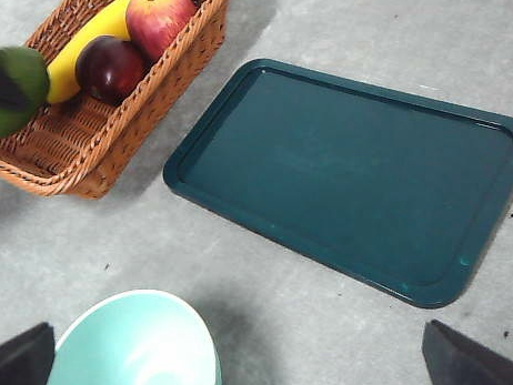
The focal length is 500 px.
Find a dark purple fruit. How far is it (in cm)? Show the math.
Pixel: (108, 66)
Opposite edges: (95, 97), (124, 41)
Size in the image = sqrt((124 - 95)**2 + (97 - 41)**2) = 63 px
Physical size ~ 6.0 cm
Distance = focal length * physical size / size in the image = 500 * 6.0 / 63 = 47.6 cm
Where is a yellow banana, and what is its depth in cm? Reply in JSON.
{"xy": [101, 31], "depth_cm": 51.9}
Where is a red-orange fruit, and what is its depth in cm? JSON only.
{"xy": [159, 18], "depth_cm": 47.5}
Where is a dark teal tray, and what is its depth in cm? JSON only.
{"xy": [353, 179], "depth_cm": 39.1}
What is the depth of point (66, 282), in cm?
42.9
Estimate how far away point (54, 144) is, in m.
0.51
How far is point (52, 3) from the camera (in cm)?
68.5
